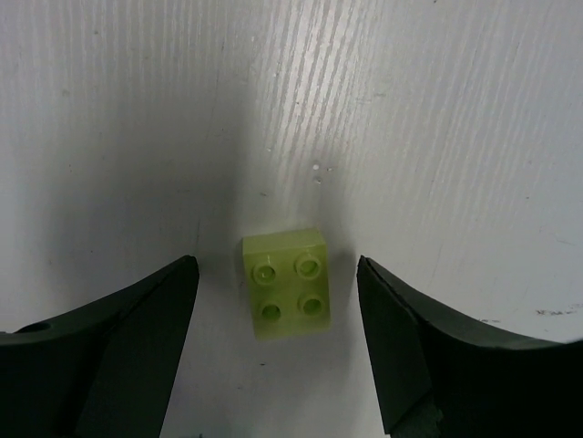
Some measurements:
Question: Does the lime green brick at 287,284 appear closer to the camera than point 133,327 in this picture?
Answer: No.

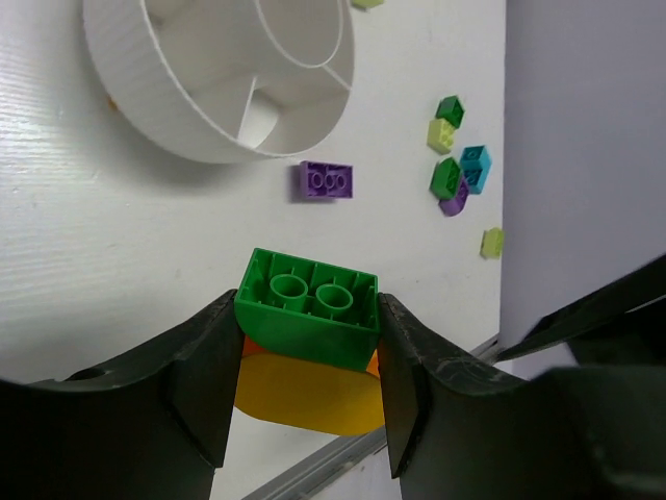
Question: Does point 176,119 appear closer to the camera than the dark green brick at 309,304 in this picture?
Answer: No.

